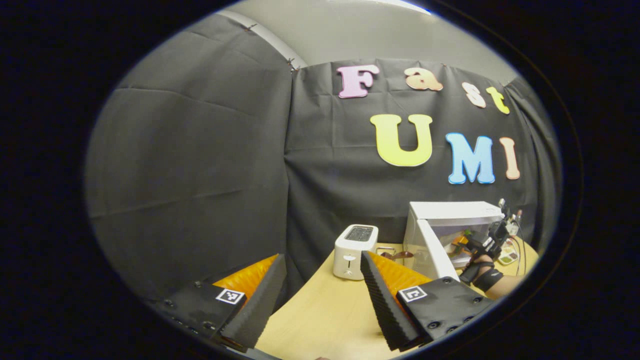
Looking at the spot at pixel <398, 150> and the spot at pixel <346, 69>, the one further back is the spot at pixel <346, 69>.
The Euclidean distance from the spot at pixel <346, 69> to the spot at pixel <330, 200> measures one hundred seven centimetres.
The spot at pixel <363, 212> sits eighty-three centimetres from the camera.
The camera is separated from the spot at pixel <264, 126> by seventy-six centimetres.
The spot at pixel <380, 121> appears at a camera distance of eighty centimetres.
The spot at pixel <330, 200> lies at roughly eighty-seven centimetres from the camera.
